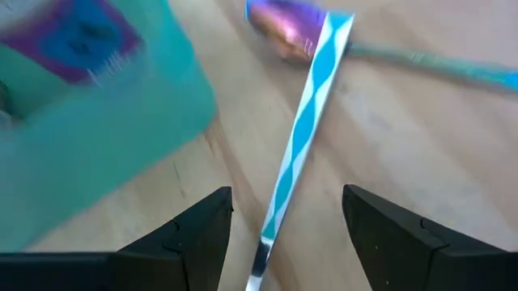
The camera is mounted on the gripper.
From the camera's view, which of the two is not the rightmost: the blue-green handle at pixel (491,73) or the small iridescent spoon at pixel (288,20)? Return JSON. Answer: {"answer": "the small iridescent spoon"}
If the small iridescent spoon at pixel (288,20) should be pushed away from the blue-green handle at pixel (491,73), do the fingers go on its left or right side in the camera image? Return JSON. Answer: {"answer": "right"}
